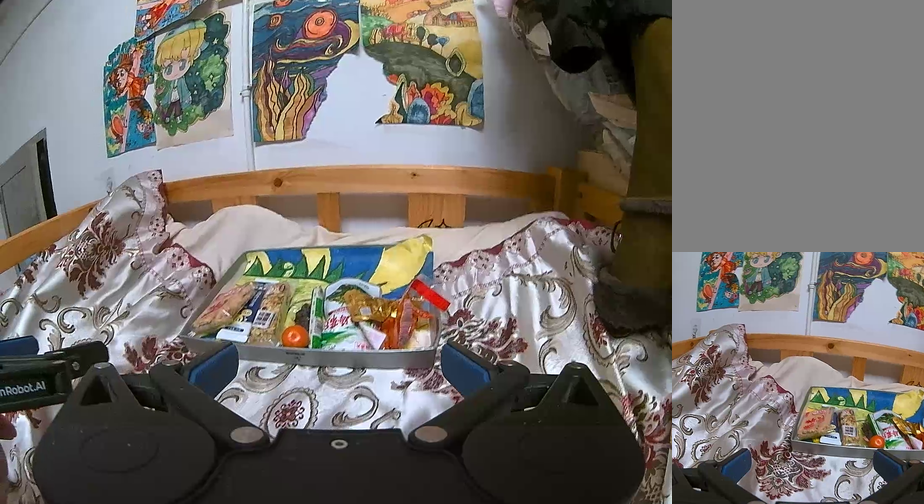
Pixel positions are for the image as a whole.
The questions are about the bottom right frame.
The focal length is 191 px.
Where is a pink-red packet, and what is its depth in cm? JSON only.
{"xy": [815, 422], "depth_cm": 42.8}
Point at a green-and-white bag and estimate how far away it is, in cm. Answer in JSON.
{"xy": [895, 435], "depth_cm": 41.1}
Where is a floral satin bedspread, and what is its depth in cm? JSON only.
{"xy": [695, 411], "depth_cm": 37.9}
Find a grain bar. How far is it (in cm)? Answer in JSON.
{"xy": [848, 427], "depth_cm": 42.4}
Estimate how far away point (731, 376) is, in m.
0.502
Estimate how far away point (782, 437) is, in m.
0.436
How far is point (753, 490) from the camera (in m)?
0.277
